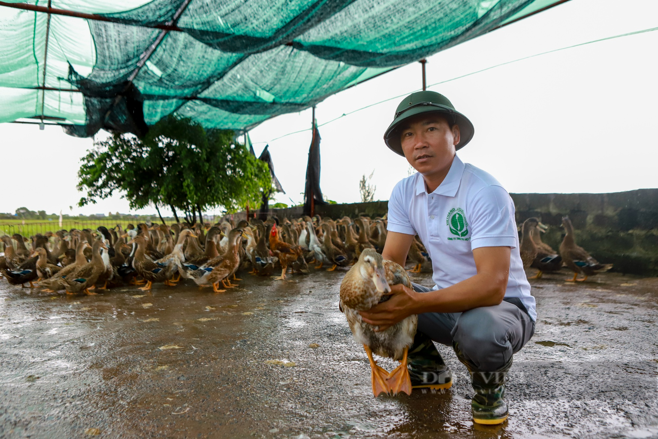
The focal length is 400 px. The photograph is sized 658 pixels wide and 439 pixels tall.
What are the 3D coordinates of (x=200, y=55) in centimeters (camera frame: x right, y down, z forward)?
(-247, -315, 775)

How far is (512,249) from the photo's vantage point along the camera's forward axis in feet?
7.57

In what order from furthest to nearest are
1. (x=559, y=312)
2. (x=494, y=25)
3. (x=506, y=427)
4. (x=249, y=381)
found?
(x=494, y=25)
(x=559, y=312)
(x=249, y=381)
(x=506, y=427)

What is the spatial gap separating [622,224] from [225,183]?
10.3 m

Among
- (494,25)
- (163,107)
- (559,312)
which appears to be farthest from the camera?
(163,107)

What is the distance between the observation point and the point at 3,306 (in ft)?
18.7

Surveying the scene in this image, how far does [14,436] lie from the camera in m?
2.18

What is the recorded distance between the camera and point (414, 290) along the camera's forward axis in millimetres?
2604

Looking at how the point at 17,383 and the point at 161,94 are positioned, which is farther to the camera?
the point at 161,94

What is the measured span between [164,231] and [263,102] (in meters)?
4.28

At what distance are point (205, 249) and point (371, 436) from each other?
20.2ft

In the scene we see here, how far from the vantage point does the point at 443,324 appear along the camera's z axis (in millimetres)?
2529

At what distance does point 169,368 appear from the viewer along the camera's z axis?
307cm

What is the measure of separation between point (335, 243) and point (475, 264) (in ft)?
23.0

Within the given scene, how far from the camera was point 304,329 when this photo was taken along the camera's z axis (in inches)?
162

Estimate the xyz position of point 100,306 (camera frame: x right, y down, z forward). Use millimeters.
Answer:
(-3125, 1186, 5492)

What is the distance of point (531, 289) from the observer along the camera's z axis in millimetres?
6109

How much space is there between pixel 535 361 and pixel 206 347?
2.70m

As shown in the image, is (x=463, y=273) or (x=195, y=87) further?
(x=195, y=87)

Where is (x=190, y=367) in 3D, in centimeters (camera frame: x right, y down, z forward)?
(-106, 113, 309)

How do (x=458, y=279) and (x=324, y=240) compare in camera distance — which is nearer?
(x=458, y=279)

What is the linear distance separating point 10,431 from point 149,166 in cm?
1119

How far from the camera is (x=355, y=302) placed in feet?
7.38
